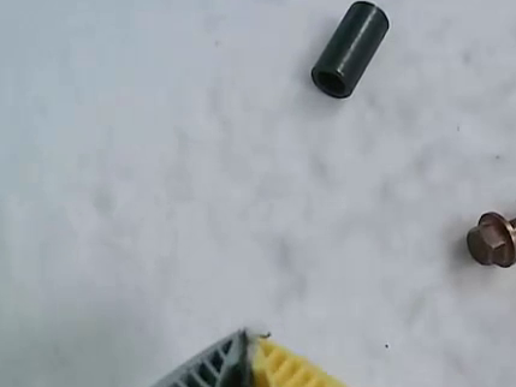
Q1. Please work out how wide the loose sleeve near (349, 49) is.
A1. 16 mm

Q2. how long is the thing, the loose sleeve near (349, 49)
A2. 35 mm

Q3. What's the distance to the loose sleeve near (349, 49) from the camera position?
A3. 190 mm

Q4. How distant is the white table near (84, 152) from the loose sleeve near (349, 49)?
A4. 100 mm

